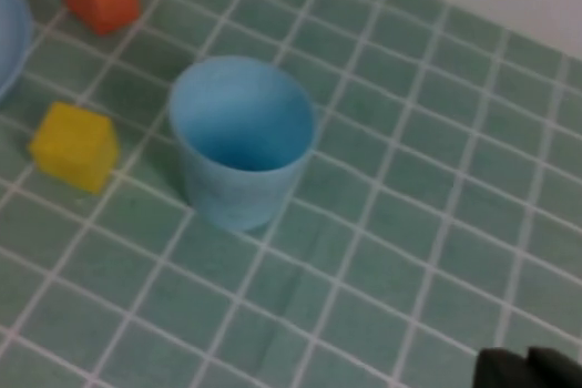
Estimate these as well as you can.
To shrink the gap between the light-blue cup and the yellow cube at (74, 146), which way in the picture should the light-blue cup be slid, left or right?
left

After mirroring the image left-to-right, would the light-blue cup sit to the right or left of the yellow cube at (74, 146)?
left

